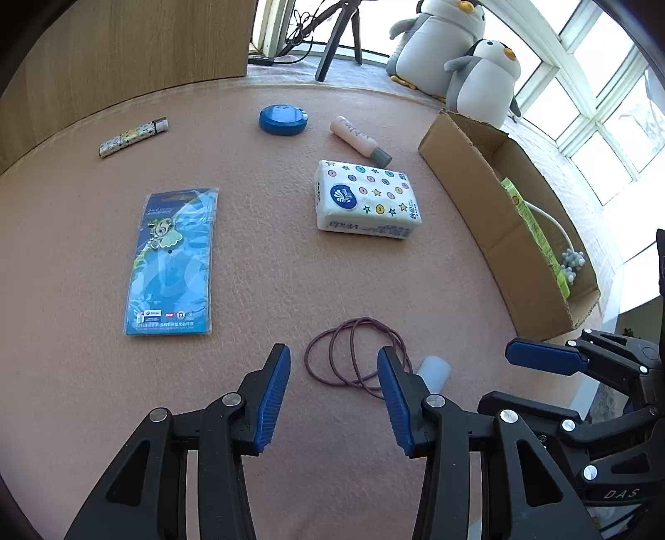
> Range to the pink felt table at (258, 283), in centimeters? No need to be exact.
I'd estimate 16 centimeters.
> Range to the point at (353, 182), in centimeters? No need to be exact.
I'd estimate 17 centimeters.
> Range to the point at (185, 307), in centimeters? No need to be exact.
I'd estimate 13 centimeters.
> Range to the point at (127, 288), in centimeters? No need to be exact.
I'd estimate 13 centimeters.
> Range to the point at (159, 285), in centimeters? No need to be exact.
I'd estimate 13 centimeters.
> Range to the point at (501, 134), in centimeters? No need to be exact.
I'd estimate 27 centimeters.
